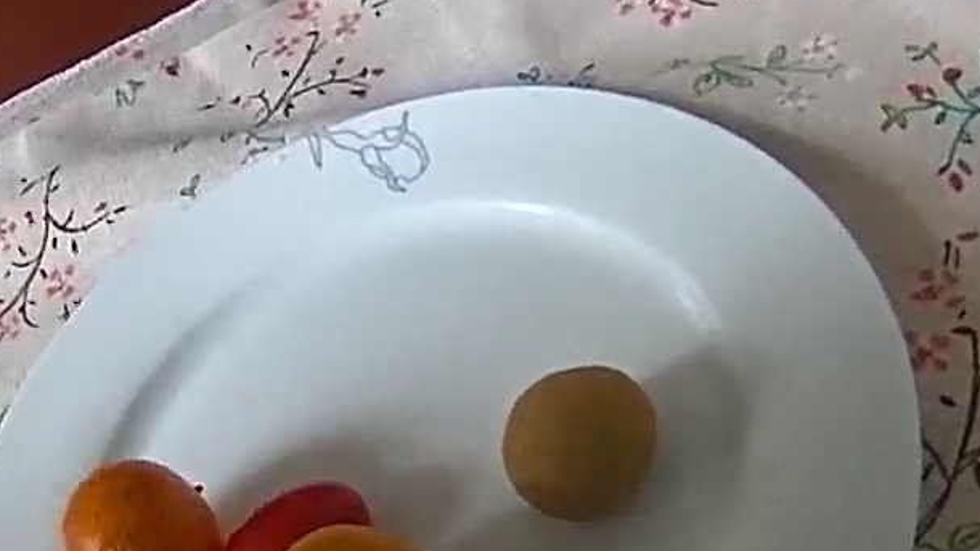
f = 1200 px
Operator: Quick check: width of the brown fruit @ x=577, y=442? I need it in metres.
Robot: Something like 0.028m.
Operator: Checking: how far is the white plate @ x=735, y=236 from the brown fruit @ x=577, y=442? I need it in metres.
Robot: Just about 0.061m.
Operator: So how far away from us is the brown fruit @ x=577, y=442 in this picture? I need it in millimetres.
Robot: Its depth is about 209mm.
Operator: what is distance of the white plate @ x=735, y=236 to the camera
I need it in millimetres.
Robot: Roughly 237mm.
